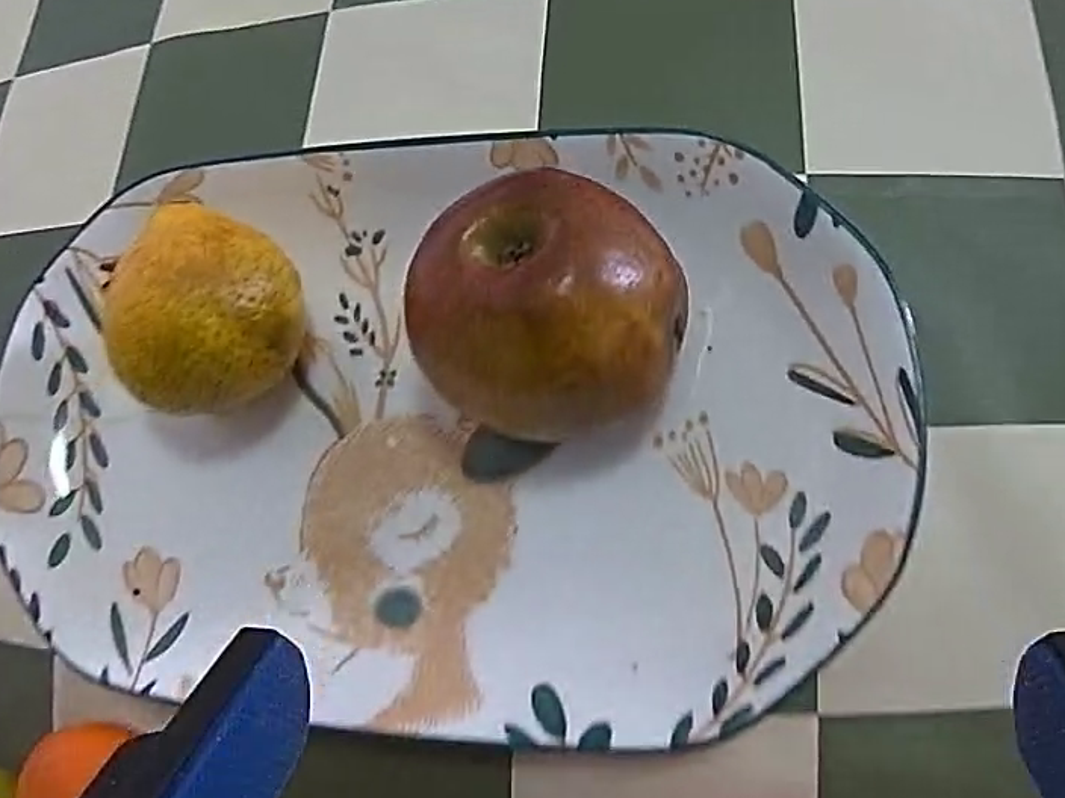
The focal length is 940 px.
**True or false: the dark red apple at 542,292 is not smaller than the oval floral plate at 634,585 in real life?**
false

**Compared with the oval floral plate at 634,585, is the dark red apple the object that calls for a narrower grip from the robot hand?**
yes

